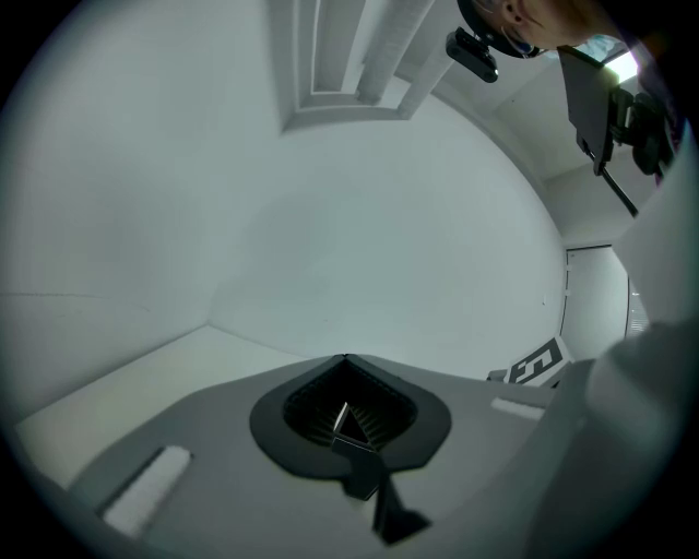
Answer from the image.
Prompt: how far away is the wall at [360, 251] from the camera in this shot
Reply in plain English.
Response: The wall at [360, 251] sits about 23.5 inches away.

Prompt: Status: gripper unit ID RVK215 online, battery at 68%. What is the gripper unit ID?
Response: RVK215

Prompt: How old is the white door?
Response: I can't tell its age from the photo.

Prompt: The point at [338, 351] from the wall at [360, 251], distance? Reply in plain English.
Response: Estimated: 14.8 inches.

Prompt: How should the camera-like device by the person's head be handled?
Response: Hold it gently by its body and avoid touching any lens.

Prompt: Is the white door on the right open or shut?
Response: It appears to be shut.

